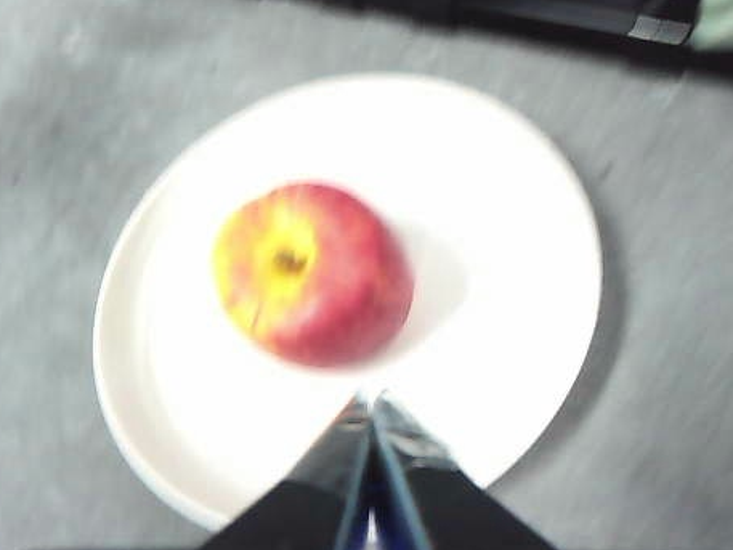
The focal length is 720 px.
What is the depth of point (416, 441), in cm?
11.0
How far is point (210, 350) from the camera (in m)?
0.303
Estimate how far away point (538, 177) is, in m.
0.286
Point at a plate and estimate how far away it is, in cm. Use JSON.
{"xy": [209, 416], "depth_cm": 28.7}
